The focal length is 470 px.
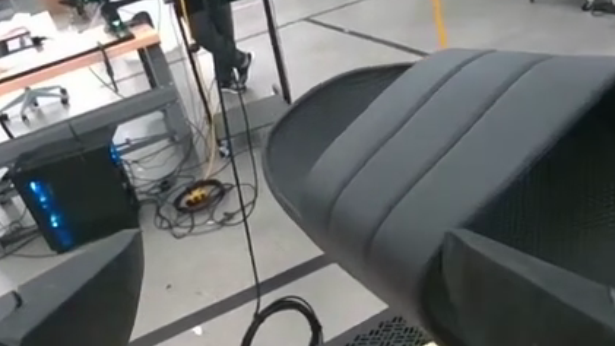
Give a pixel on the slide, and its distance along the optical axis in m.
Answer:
(471, 155), 0.130 m

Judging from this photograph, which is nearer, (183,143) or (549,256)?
(549,256)

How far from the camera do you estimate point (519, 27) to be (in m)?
3.792

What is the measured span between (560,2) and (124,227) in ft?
12.671

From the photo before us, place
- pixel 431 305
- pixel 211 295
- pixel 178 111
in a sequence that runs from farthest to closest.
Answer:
pixel 178 111 > pixel 211 295 > pixel 431 305

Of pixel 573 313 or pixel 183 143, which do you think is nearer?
pixel 573 313

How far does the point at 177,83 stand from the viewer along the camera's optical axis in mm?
2667

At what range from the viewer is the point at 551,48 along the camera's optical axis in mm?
3356

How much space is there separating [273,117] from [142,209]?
3.127 ft

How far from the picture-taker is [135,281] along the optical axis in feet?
0.320

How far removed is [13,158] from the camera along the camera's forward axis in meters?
2.122

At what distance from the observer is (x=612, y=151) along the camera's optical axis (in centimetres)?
14.2

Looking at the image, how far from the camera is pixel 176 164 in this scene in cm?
264.5

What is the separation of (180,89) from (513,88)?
2.710 metres

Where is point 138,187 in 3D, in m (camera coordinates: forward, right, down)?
(2.495, -0.927, 0.080)

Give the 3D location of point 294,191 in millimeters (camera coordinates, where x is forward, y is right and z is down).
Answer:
(189, -6, 8)

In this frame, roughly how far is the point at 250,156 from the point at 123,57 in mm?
891

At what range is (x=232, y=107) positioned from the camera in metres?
3.119
